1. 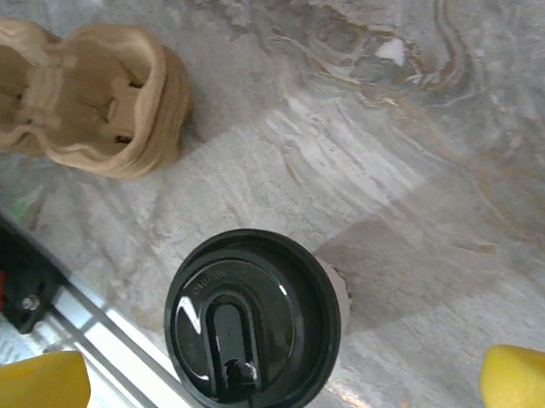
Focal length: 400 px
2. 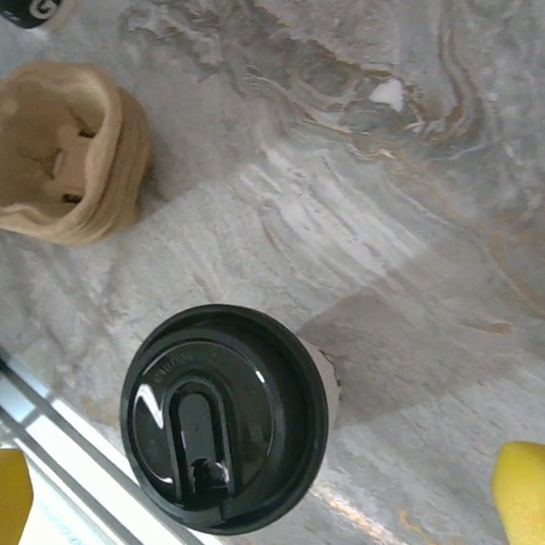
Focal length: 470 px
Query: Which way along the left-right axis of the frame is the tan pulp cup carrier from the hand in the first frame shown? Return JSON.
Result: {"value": "left"}
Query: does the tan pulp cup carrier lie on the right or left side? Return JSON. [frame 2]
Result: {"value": "left"}
